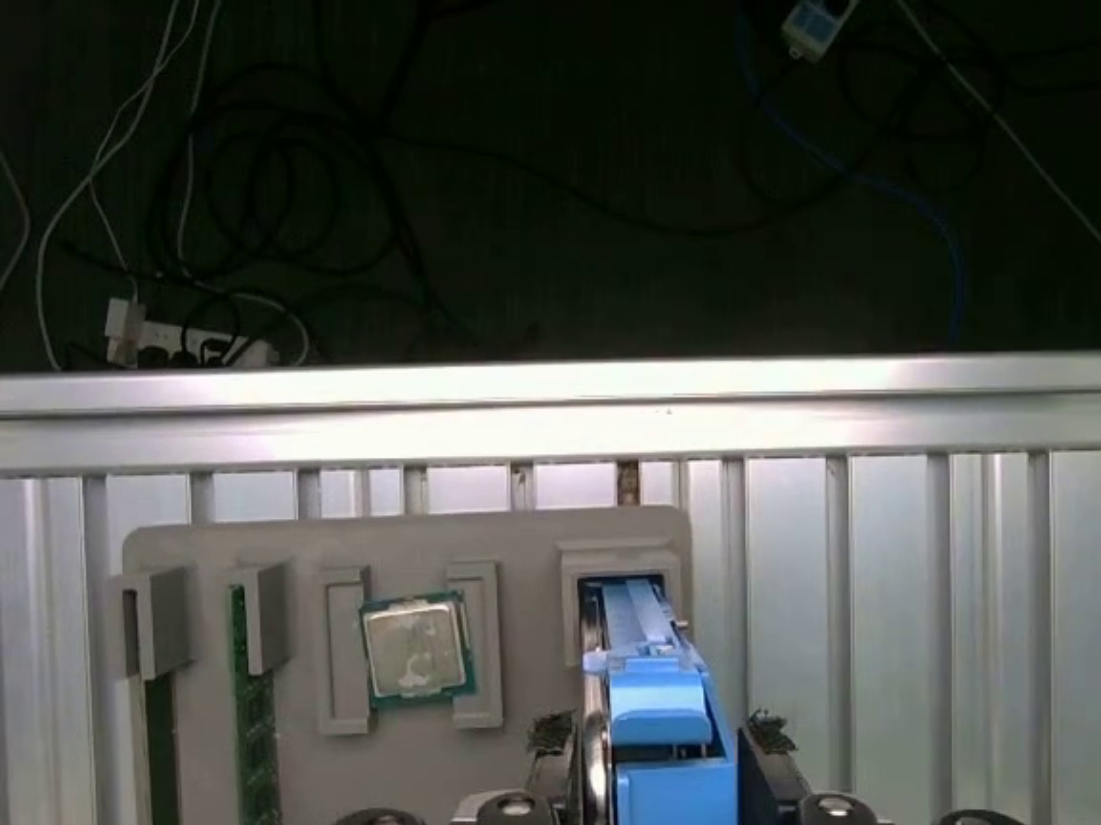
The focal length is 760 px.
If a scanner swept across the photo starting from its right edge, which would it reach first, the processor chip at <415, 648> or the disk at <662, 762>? The disk.
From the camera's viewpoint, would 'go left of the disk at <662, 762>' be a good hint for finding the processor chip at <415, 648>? Yes.
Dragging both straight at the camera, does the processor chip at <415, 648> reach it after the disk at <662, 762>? Yes.
